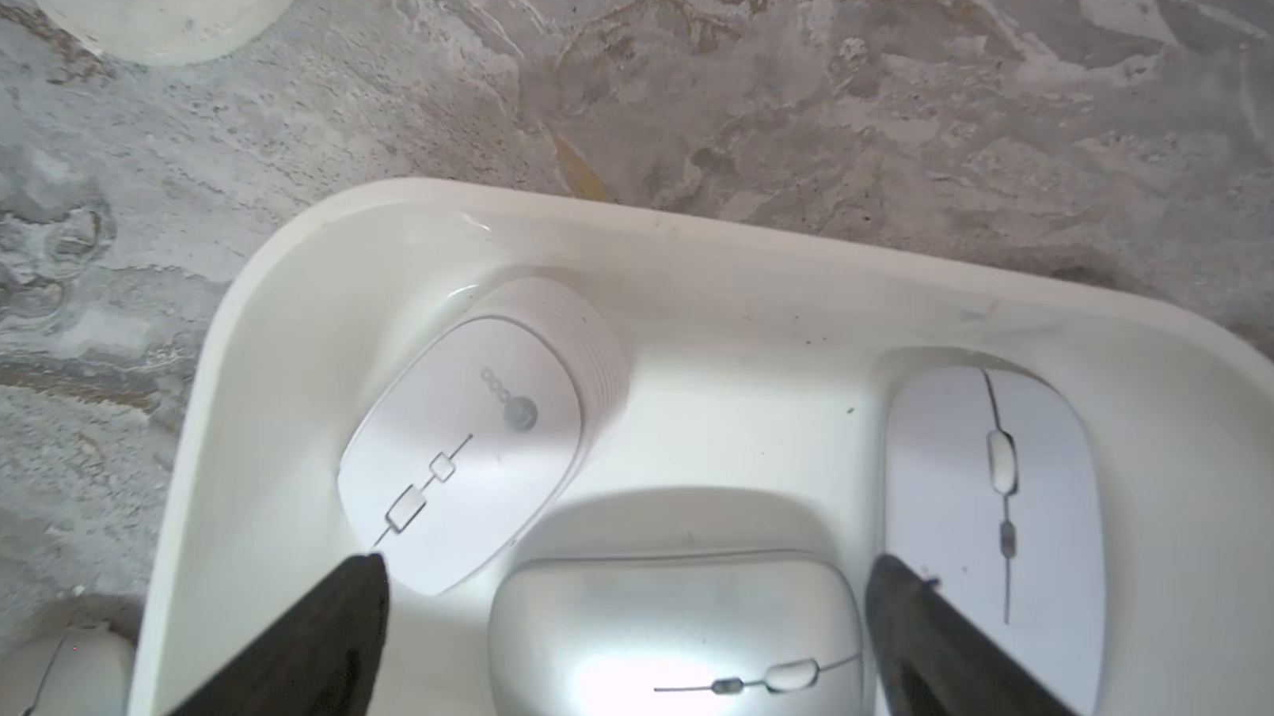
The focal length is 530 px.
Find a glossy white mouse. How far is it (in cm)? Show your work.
Location: (474, 440)
Endpoints: (411, 363), (550, 501)
Apparent size = √((550 - 411)² + (501 - 363)²) = 196 px
True size ≈ 5.5 cm
Depth = focal length · true size / apparent size = 530 · 5.5 / 196 = 14.9 cm
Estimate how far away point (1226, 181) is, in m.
0.169
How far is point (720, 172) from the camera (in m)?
0.182
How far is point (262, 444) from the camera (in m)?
0.137
